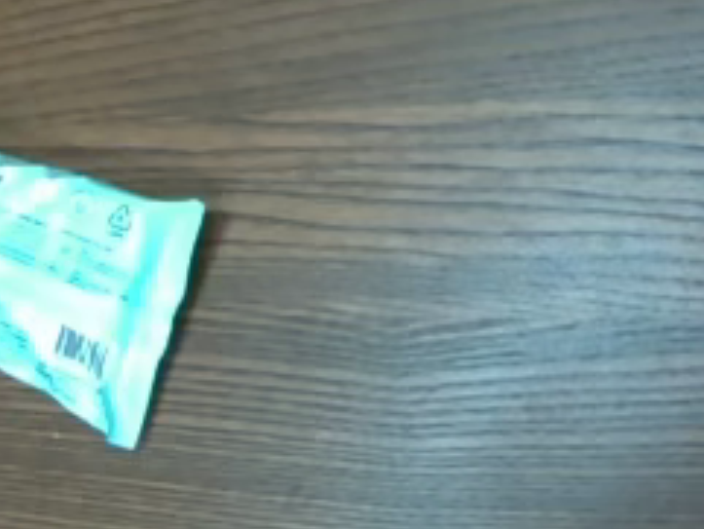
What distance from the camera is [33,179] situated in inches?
13.20

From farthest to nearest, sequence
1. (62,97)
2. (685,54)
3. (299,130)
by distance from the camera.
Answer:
(62,97), (299,130), (685,54)

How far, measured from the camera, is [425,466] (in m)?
0.31

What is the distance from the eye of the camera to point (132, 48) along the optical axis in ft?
1.18

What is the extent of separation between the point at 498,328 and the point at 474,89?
0.08 metres

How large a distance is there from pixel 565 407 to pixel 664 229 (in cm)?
6.4

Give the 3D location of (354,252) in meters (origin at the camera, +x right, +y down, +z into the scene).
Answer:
(0.001, -0.004, 0.327)

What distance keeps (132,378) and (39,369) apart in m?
0.04

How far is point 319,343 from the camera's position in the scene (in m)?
0.33

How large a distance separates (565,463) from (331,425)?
0.249ft

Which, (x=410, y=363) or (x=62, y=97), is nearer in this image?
(x=410, y=363)

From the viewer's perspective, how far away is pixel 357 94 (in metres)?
0.33

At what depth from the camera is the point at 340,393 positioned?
0.32 m

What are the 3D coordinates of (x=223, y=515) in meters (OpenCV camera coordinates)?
(-0.044, 0.085, 0.327)

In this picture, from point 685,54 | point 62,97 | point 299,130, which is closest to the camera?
point 685,54

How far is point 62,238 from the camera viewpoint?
330mm

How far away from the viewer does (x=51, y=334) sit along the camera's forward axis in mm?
330

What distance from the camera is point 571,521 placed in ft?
0.98

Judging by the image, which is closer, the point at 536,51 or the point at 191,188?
the point at 536,51

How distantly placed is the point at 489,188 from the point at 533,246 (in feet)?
0.08

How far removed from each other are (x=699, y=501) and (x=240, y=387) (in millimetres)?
150

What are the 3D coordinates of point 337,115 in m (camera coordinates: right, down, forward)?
(-0.005, -0.053, 0.335)
